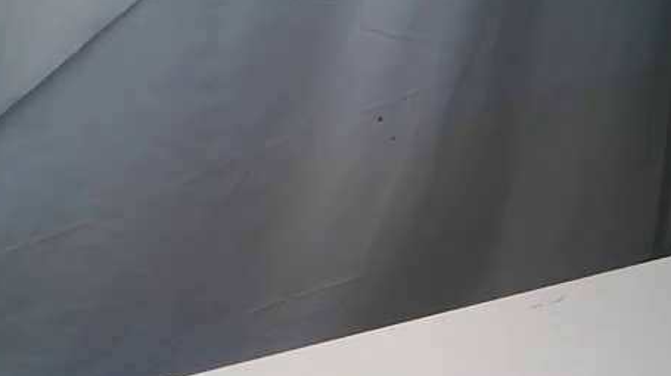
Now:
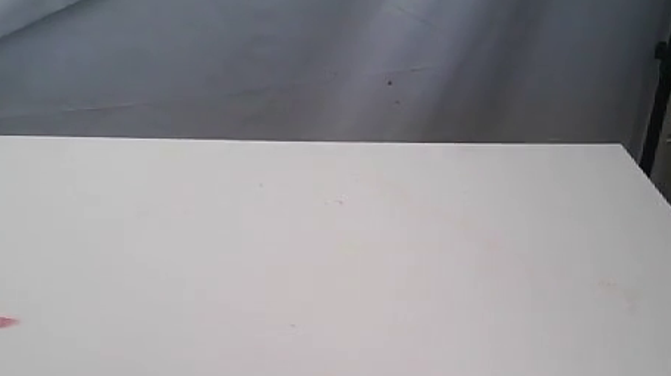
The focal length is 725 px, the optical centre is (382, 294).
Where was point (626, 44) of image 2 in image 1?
[652, 1]
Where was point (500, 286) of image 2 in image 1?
out of view
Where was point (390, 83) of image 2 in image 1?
[379, 119]
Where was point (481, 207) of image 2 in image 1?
out of view
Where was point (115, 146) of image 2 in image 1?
out of view
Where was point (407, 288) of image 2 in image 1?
out of view
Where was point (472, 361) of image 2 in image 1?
out of view
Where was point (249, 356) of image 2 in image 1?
out of view
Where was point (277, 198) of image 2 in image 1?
out of view
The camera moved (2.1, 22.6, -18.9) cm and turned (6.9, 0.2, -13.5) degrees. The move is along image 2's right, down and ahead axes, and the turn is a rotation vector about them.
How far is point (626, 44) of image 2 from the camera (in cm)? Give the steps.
Same point in image 1: (652, 1)
Lens distortion: small
Without the rotation = (652, 1) rotated by (-6.9, -0.2, 13.5) degrees = (689, 165)
Shift in y = 165 − 44 = 121 px
Pixels from centre = 165 − 294 = -129 px
Depth = (focal length × move down − pixels from centre × move ahead) / shift = (725 × 22.6 − (-129) × (-18.9)) / 121 = (16385 − 2438.1) / 121 = 13946.9 / 121 = 115.3 cm
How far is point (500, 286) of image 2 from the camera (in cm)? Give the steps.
Same point in image 1: out of view, so can't triangulate
Depth ≈ 49.3 cm
